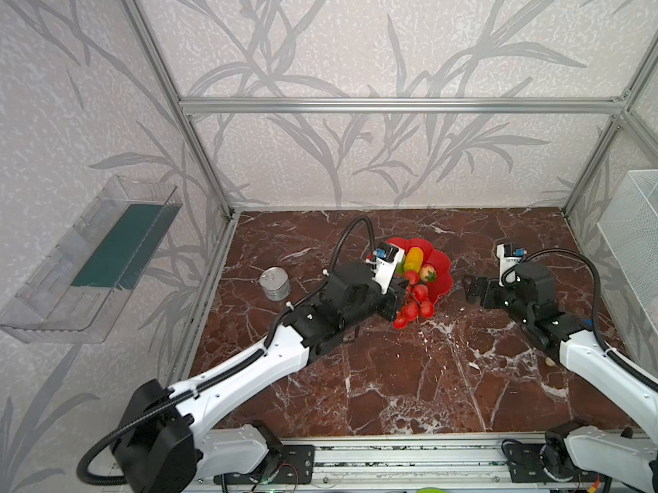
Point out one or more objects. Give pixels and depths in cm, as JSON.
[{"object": "silver tin can", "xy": [275, 281], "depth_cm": 98.8}]
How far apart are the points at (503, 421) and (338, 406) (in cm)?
38.0
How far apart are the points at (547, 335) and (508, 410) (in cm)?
32.8
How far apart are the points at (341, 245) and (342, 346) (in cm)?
44.9
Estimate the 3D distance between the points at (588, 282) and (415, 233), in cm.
53.6
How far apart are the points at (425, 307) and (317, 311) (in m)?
0.29
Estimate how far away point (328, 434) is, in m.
0.80
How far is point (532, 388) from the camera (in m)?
0.86
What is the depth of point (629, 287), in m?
0.81
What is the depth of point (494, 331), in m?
0.96
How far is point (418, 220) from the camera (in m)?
1.21
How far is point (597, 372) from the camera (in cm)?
53.3
